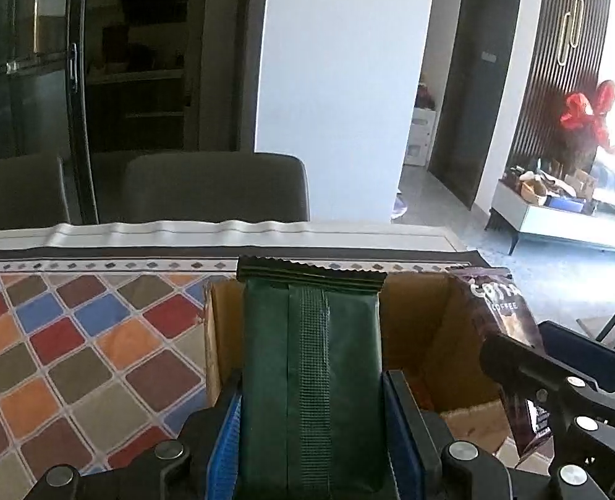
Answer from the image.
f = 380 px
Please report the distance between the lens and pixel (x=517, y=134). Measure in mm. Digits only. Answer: 2241
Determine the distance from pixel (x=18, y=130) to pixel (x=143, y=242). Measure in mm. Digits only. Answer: 1338
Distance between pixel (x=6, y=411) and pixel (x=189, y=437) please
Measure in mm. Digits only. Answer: 397
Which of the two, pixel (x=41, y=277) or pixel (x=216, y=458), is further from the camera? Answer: pixel (x=41, y=277)
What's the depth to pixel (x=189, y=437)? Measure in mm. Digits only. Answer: 81
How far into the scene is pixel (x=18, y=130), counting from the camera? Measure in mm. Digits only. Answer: 1291
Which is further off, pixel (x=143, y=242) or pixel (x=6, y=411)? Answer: pixel (x=143, y=242)
